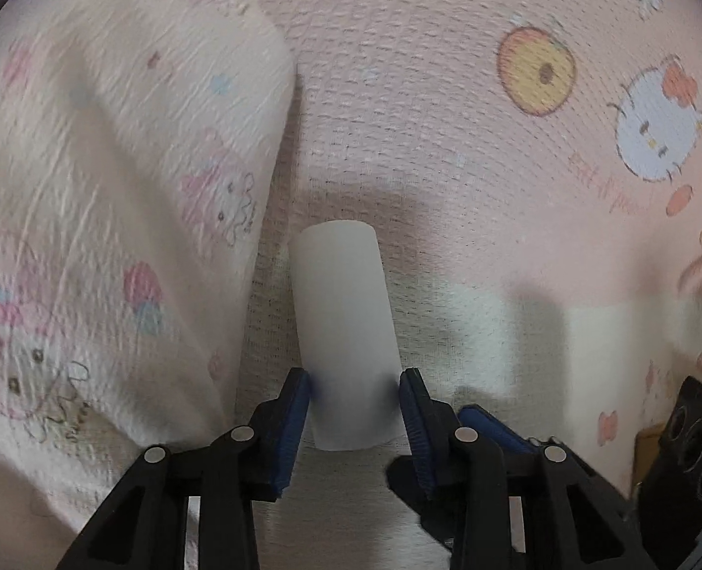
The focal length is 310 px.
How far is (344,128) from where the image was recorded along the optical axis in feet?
0.524

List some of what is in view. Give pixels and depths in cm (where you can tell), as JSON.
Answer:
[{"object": "pillow", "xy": [117, 207]}, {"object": "white paper roll", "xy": [343, 332], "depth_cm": 12.3}, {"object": "cardboard box", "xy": [647, 445]}]

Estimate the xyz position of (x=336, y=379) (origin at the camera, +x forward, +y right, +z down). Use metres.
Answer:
(0.118, -0.006, 0.038)

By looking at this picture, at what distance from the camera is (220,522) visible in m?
0.045

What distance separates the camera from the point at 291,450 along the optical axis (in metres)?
0.081

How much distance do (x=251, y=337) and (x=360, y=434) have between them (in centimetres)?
7.1

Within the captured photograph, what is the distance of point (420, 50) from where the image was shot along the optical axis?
13.2 cm

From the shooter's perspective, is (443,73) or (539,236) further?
(539,236)

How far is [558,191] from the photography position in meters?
0.202

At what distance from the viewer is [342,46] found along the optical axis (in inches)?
5.18

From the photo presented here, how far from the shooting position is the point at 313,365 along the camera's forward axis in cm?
12.4

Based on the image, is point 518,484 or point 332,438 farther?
point 332,438

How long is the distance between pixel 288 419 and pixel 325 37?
0.601 feet

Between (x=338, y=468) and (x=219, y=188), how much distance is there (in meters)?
0.163

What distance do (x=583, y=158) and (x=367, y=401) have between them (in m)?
0.250

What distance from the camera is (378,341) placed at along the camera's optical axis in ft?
0.408

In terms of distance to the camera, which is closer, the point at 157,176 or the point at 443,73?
the point at 157,176

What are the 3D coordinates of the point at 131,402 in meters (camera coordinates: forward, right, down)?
(0.069, -0.067, 0.034)
